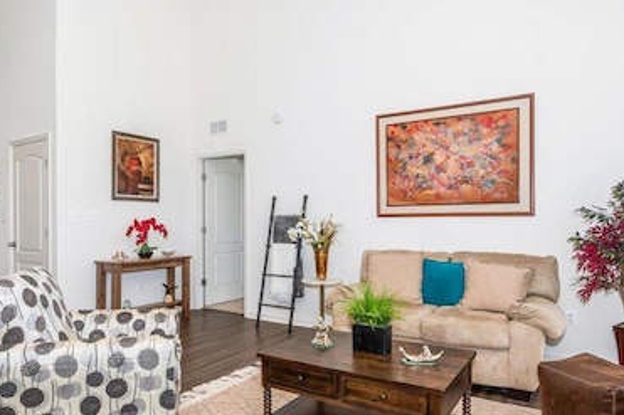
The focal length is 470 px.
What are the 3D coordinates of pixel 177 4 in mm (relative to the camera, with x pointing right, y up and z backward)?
(-1759, 2650, -6178)

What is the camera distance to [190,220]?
634 cm

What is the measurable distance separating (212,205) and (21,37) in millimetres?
2904

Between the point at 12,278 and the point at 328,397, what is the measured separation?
1.78m

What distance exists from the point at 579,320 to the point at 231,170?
463 centimetres

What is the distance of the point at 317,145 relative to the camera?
5279 millimetres

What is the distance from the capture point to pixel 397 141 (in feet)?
15.6

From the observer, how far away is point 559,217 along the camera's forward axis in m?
4.00

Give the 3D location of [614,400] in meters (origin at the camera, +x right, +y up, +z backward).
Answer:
(1.51, -0.97, -2.30)

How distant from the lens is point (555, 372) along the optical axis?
2.57m

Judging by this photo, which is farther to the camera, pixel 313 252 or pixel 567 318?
pixel 313 252

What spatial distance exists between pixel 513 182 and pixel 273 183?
2654mm

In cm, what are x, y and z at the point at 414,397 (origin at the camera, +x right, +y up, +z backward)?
(50, -92, -223)

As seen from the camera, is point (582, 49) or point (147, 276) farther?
point (147, 276)

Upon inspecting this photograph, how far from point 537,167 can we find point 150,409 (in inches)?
141

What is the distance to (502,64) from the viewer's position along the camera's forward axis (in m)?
4.28

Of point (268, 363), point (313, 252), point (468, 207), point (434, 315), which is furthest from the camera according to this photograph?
point (313, 252)

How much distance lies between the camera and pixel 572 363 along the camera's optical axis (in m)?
2.68

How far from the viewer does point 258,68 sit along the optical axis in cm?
568

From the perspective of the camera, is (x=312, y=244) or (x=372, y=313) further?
(x=312, y=244)

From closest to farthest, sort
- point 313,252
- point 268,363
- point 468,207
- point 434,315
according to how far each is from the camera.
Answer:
1. point 268,363
2. point 434,315
3. point 468,207
4. point 313,252

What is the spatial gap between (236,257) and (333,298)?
3.03 m

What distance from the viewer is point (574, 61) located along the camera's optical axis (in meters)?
3.98
